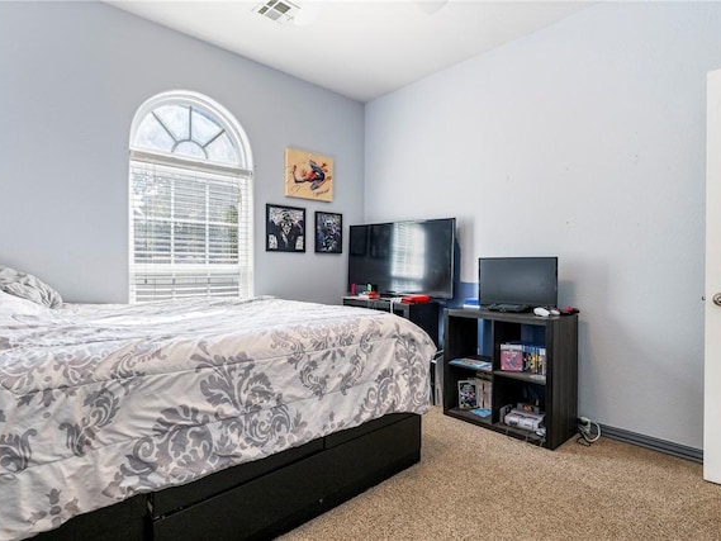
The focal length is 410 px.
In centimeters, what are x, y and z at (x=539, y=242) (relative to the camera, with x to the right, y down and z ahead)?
(127, -20, 291)

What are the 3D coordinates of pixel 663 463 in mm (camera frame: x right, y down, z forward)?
(1637, 1042, 2231)

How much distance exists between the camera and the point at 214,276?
3.23 m

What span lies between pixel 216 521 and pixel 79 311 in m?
1.45

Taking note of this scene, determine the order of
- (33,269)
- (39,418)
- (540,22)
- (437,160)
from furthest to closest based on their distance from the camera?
(437,160)
(540,22)
(33,269)
(39,418)

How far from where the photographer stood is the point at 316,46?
10.2 feet

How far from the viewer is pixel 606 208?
2.60 metres

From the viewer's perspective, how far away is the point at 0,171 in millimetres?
2247

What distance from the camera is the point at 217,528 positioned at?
1347 millimetres

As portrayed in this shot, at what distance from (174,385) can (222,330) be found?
320 mm

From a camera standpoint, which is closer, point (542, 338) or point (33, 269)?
point (33, 269)

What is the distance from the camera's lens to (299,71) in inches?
138

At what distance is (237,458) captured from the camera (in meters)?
1.36

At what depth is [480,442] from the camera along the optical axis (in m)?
2.47

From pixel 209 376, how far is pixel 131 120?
2.22 meters

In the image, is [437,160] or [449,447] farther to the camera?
[437,160]

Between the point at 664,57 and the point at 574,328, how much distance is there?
1.66 m

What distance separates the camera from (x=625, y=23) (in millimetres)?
2509

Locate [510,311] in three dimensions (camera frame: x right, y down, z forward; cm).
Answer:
(97, 26, 267)

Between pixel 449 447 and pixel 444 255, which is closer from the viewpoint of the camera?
pixel 449 447

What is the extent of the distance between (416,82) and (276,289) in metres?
2.25

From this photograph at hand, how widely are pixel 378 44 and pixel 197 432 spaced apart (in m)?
2.93

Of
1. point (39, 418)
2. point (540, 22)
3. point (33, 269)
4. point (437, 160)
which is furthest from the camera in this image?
point (437, 160)
